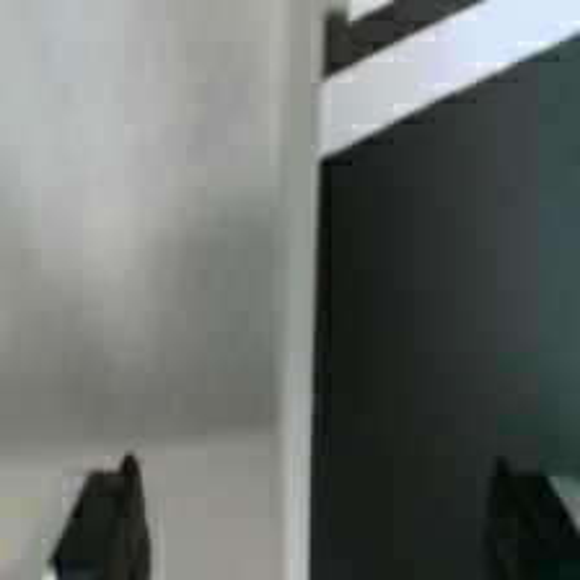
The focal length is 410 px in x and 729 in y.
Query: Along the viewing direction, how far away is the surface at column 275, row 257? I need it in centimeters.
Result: about 11.5cm
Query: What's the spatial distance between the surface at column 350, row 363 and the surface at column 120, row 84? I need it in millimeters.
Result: about 78mm
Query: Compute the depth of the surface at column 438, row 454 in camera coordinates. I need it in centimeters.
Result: about 14.2cm
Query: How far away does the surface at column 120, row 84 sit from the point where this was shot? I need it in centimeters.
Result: about 10.0cm
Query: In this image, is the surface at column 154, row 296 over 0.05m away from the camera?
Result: yes
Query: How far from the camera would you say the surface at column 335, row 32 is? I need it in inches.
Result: about 3.9in
